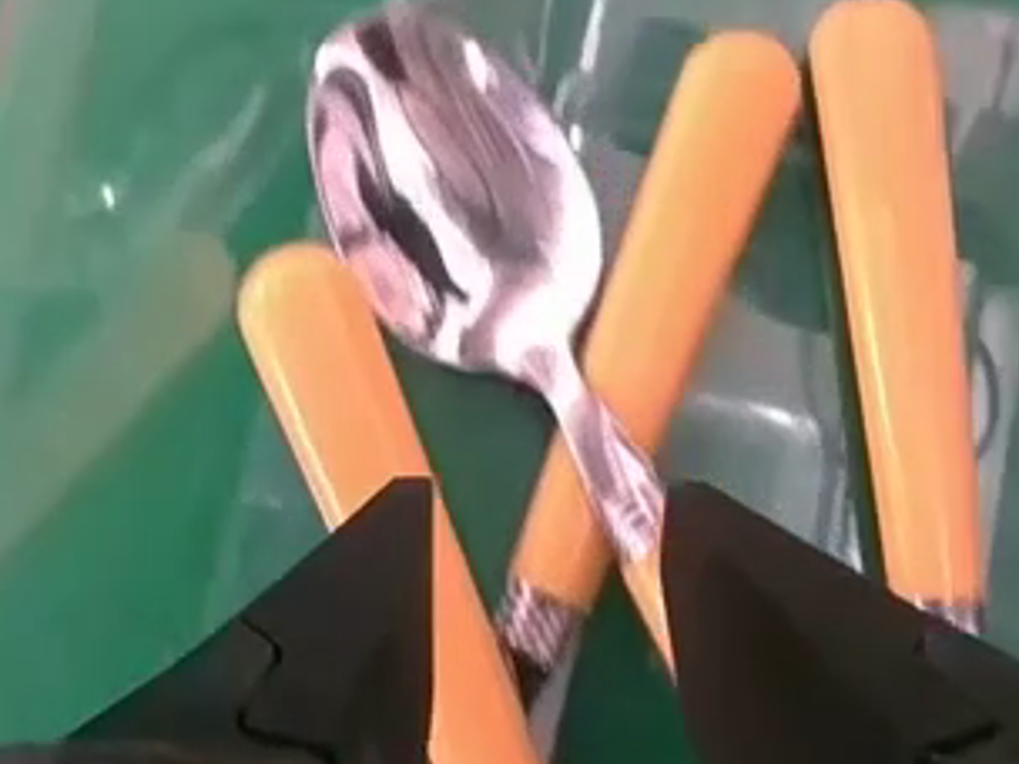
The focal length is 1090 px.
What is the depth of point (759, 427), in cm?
17.3
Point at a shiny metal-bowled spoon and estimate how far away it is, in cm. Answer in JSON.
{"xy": [460, 212], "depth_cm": 17.4}
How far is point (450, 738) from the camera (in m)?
0.15
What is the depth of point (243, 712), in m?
0.06
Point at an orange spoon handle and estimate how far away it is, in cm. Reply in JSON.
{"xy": [869, 51], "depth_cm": 17.4}
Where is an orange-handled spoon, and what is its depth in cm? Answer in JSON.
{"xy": [313, 336], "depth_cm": 16.4}
